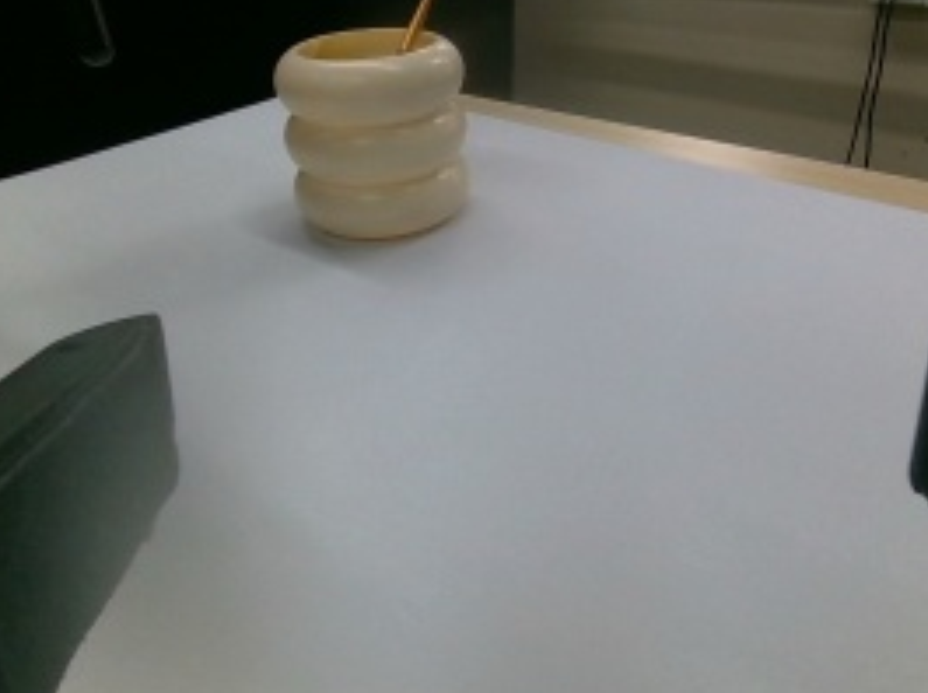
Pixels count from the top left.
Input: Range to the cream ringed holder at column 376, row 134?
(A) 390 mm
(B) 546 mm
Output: (A) 390 mm
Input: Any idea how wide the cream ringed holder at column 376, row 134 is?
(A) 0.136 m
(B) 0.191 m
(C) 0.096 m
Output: (C) 0.096 m
